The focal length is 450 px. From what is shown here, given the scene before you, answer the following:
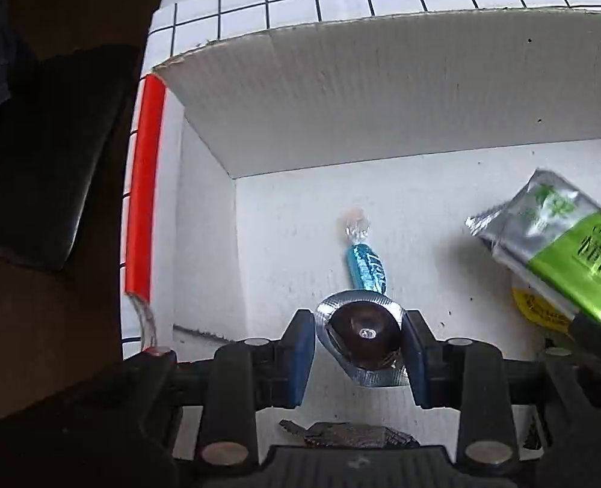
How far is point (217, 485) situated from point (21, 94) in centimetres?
99.5

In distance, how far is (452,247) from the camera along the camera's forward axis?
235 millimetres

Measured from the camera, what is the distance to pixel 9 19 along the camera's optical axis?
0.730 metres

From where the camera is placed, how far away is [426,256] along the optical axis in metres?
0.237

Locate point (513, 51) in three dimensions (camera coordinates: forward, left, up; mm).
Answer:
(168, -91, 83)

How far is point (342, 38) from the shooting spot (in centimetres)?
16.8

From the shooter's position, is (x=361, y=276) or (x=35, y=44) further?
(x=35, y=44)

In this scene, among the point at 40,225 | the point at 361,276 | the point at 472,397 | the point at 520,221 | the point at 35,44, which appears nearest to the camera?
the point at 472,397

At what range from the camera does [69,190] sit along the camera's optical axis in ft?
2.251

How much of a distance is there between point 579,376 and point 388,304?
0.287 ft

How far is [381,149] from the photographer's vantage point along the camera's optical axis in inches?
9.67

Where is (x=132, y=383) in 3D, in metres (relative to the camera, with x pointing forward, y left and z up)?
(0.085, 0.035, -0.028)

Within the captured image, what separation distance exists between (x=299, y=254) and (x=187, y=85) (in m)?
0.111

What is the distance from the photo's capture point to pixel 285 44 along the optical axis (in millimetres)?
170

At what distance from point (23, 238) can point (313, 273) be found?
652 mm

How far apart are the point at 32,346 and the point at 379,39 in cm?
128.4

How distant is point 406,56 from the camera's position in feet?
0.579

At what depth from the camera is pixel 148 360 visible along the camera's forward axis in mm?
95

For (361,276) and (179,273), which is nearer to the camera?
(179,273)

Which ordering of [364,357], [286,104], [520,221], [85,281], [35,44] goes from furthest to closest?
[35,44], [85,281], [286,104], [520,221], [364,357]

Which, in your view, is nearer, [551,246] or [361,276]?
[551,246]

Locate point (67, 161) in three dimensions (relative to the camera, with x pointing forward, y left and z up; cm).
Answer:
(70.4, 41.0, 13.4)
